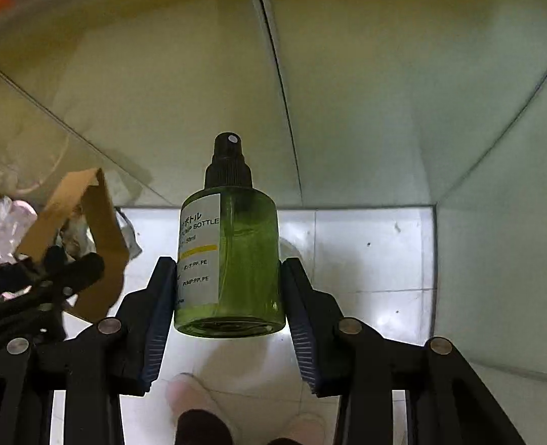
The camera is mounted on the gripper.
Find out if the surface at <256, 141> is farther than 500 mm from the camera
no
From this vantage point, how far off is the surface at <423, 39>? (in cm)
21.8 cm
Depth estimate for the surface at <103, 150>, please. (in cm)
45.9 cm
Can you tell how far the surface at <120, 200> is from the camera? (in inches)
30.2 in
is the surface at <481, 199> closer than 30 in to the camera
yes
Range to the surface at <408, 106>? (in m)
0.322 m
